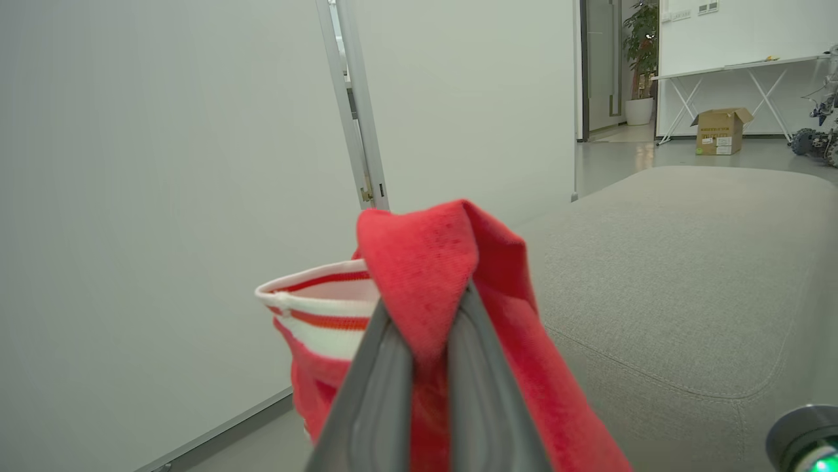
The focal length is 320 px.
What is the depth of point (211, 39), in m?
0.578
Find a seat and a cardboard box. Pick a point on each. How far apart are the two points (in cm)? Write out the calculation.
Seat: at (687, 262), depth ≈ 51.3 cm
Cardboard box: at (720, 130), depth ≈ 253.6 cm
Offset across the image ≈ 231.6 cm
Depth offset = 253.6 - 51.3 = 202.3 cm
Straight-line distance = sqrt(offset across the image^2 + depth offset^2) = sqrt(231.6^2 + 202.3^2) = 307.5 cm
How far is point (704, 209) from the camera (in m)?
0.686
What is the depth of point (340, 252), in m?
0.829
